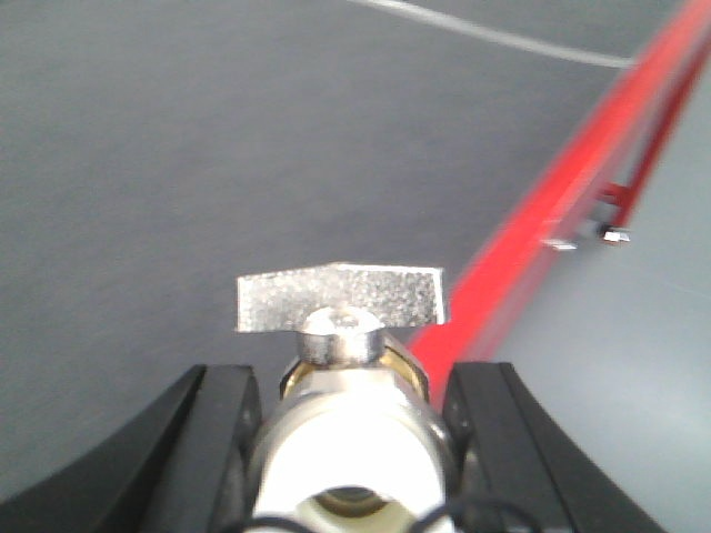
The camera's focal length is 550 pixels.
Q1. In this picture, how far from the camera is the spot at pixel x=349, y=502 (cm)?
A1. 10.1 centimetres.

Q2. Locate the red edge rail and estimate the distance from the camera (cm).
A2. x=532, y=211, 50.1 centimetres

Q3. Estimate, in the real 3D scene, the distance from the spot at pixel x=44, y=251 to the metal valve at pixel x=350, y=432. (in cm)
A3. 46.0 centimetres.

